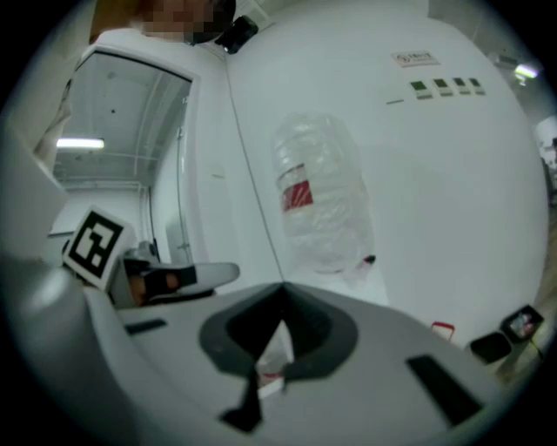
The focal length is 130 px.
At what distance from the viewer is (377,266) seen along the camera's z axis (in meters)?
0.406

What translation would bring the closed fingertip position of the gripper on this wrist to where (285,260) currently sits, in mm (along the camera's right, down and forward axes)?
(31, 133, 502)

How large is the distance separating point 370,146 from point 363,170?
0.322 ft

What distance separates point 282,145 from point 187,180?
57.6 centimetres

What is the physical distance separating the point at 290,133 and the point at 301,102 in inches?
16.23

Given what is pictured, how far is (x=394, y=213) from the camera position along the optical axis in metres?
0.372

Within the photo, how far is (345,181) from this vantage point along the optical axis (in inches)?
10.41

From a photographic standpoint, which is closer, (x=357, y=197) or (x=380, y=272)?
(x=357, y=197)

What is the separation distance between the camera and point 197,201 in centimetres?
63.3

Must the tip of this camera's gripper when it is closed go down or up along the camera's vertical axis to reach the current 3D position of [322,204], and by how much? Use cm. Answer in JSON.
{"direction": "up", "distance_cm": 9.0}

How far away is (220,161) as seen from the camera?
0.784m

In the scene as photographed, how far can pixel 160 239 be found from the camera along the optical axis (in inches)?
86.39

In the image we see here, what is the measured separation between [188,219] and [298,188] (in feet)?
1.919

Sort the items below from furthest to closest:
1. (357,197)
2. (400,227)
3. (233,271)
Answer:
1. (400,227)
2. (357,197)
3. (233,271)

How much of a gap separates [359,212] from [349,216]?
37mm

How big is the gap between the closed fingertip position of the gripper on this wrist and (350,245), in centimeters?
22.1

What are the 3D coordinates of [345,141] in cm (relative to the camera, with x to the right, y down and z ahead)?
(15.8, -19.6, 27.3)

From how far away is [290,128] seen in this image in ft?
0.988

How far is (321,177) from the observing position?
271 mm

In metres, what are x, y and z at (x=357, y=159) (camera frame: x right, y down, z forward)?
(0.200, -0.161, 0.296)

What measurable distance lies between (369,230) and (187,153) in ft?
3.007

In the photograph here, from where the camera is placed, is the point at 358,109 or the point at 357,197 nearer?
the point at 357,197

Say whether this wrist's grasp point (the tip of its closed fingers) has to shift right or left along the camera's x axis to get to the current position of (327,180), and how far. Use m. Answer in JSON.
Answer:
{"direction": "right", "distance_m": 0.108}

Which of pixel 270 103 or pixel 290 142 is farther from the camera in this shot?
pixel 270 103

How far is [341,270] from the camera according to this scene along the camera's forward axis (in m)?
0.292

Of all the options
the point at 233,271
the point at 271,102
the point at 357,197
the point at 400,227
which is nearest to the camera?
the point at 233,271

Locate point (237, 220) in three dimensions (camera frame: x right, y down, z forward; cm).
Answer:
(-26.4, -0.2, 76.3)
